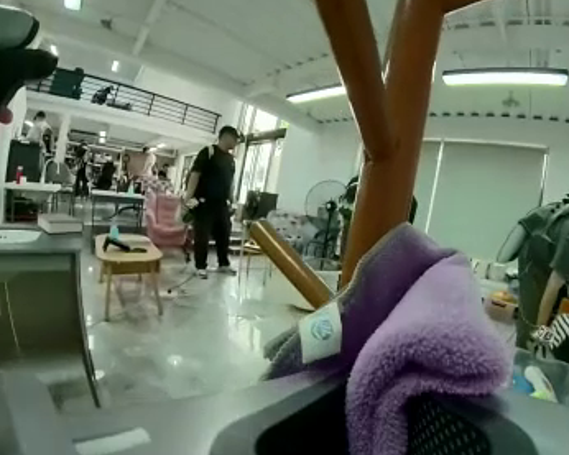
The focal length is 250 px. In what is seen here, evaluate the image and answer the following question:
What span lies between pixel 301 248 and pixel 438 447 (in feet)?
15.173

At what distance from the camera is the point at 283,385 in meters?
0.082

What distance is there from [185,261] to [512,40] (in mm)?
4310

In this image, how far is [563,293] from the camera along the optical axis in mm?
1522

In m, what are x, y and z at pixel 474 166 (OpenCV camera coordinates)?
(2.800, -1.022, 2.991)

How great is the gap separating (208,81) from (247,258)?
283.6 centimetres

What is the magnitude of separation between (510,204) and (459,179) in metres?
0.905

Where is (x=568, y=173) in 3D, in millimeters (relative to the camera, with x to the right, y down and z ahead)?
(3609, -861, 1835)

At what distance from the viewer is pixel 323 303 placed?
0.493 ft

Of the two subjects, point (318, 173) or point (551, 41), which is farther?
point (318, 173)

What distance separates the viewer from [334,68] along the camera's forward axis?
288.0 cm

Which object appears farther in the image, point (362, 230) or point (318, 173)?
point (318, 173)

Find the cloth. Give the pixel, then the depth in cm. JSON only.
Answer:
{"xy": [415, 326], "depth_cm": 6.8}

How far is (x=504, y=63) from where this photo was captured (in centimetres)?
160.3

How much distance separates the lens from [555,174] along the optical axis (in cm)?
199.2

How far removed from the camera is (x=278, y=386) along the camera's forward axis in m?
0.081

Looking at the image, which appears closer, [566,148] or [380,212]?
[380,212]

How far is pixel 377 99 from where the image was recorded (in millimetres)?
104
